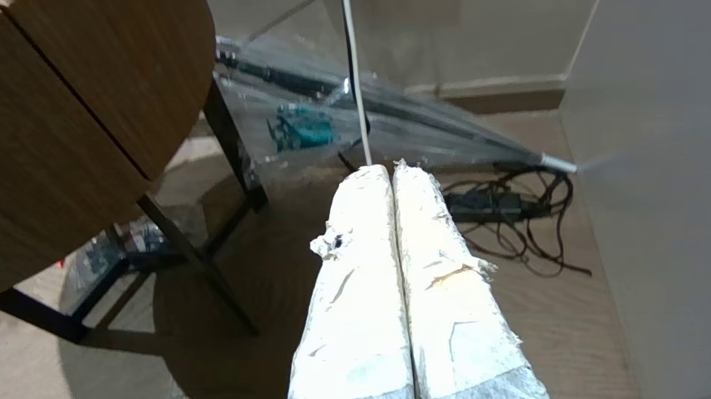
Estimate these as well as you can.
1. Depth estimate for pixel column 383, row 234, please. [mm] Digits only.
93
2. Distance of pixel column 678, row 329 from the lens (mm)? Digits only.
553
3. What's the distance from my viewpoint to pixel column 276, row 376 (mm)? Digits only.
698
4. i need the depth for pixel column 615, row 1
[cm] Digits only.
64.6
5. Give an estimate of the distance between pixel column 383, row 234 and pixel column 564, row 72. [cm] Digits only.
83.9
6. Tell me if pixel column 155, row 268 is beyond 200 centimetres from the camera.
nope
